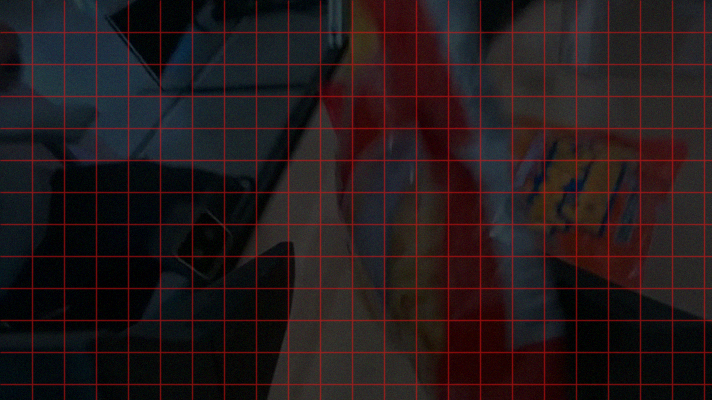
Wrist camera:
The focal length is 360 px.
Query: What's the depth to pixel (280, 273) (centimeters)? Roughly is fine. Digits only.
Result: 9
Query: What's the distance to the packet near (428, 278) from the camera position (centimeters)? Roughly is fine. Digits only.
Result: 7
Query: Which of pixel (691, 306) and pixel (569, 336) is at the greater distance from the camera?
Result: pixel (691, 306)
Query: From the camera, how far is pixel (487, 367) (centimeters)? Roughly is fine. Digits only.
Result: 7
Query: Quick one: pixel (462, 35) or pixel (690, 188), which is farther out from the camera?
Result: pixel (690, 188)
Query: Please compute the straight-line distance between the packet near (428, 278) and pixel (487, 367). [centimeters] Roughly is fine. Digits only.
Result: 2
